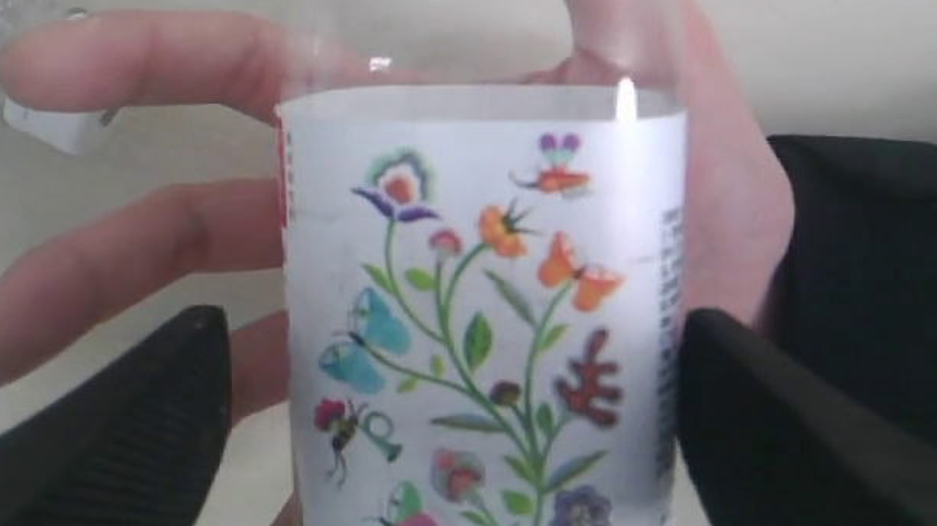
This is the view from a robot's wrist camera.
Need the left-right offset of the floral bottle located at (483, 122) wrt the fingertips. 0.4 centimetres to the right
How far does the dark sleeve located at (865, 274) sit to either side of the jaws? 8.3 centimetres to the right
Determine if the end effector, advanced 5.6 centimetres along its pointing direction, would still be short of the dark sleeve located at (865, 274). Write 1 for yes and 0 for no. 0
